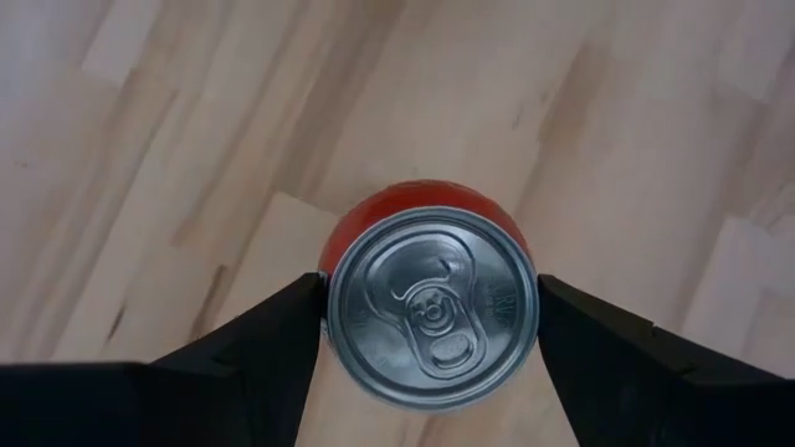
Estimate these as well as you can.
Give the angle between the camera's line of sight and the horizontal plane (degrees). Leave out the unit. 82
